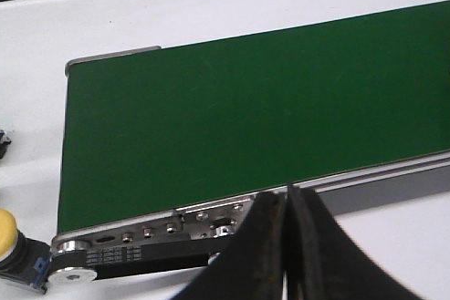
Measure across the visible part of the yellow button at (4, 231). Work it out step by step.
Actual size ~ 2.8 cm
Opposite edges: (4, 210), (4, 254)
Size in pixels = 254 - 210 = 44 px
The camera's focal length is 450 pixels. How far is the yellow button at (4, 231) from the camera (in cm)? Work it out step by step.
Distance from the camera = focal length * actual size / size in pixels = 450 * 2.8 / 44 = 28.6 cm
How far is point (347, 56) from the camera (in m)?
0.375
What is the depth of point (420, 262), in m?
0.345
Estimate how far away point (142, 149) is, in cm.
32.5
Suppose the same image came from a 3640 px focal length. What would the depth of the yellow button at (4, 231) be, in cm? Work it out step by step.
Distance from the camera = focal length * actual size / size in pixels = 3640 * 2.8 / 44 = 231.6 cm
